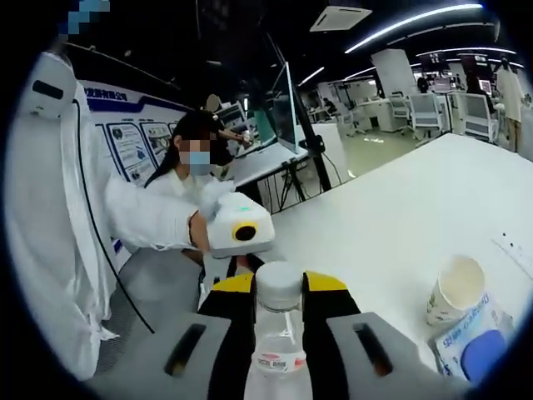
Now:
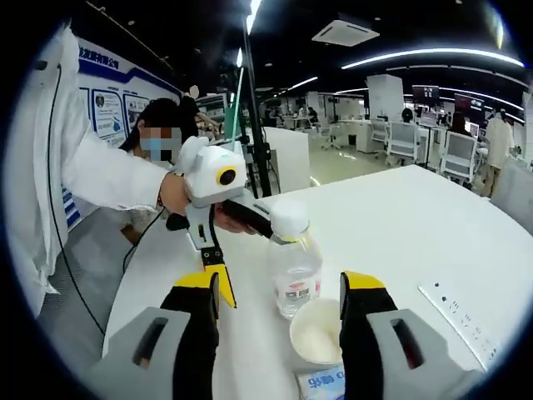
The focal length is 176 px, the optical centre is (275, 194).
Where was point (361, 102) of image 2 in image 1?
[372, 82]
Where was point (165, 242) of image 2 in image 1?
hidden
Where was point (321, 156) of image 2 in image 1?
[350, 144]
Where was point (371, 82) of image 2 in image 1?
[377, 60]
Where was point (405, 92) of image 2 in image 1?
[411, 62]
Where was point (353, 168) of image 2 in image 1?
[383, 150]
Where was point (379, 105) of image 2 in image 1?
[390, 81]
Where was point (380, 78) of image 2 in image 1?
[383, 54]
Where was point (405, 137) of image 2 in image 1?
[427, 107]
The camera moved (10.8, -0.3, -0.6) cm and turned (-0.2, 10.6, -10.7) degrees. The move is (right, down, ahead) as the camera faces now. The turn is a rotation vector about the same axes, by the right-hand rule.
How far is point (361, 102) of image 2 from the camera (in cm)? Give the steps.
In image 1: (372, 82)
Lens distortion: too large to triangulate
Depth ≈ 466.0 cm
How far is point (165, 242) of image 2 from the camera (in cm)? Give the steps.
In image 1: hidden, so can't triangulate
Depth ≈ 39.0 cm
